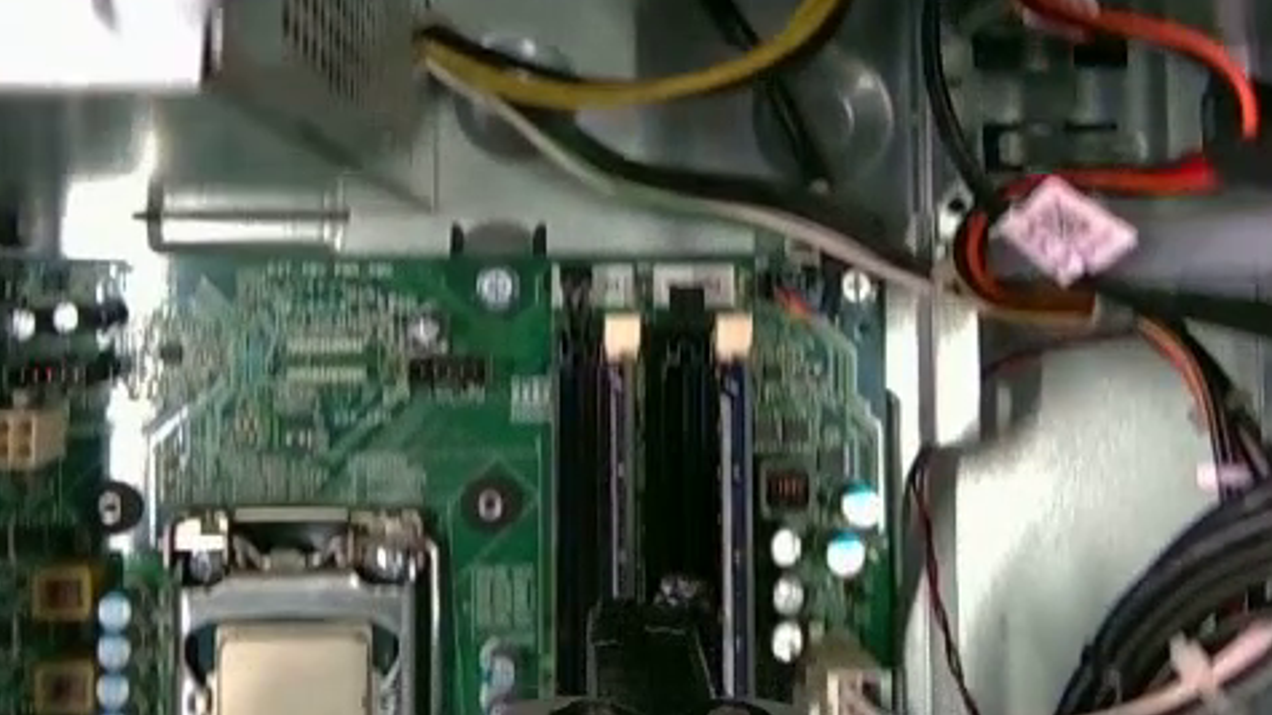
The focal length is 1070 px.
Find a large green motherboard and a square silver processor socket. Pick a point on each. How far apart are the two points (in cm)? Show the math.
Large green motherboard: at (54, 510), depth ≈ 20.8 cm
Square silver processor socket: at (293, 684), depth ≈ 20.3 cm
Difference across the image ≈ 5.8 cm
Depth difference = 20.8 - 20.3 = 0.5 cm
Total distance = √(difference across the image² + depth difference²) = √(5.8² + 0.5²) = 5.8 cm
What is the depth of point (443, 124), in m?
0.224
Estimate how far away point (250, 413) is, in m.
0.211
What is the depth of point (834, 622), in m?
0.206
